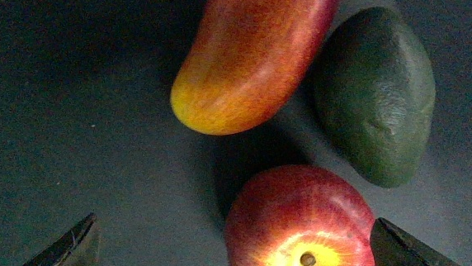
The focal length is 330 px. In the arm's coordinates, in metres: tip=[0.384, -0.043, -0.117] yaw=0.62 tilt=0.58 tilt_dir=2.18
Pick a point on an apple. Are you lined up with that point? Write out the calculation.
Apple: pixel (299, 226)
Going straight down, the gripper lands at: (217, 200)
Gap right in the image ≈ 0.032 m
Gap up in the image ≈ -0.005 m
Image right, in the arm's axes = (cos(yaw), sin(yaw)) = (cos(0.62), sin(0.62)) = (0.814, 0.581)
Image up, in the arm's axes = (-sin(yaw), cos(yaw)) = (-0.581, 0.814)
Move = gap right * image right + gap up * image up = 0.032 * (0.814, 0.581) + (-0.005) * (-0.581, 0.814) = (0.029, 0.015) m
Target = tip + move = (0.384, -0.043) + (0.029, 0.015) = (0.413, -0.028) m
Distance to move = sqrt(0.029^2 + 0.015^2) = 0.033 m
Lined up (within 0.02 m)? 0.033 >= 0.02, so no
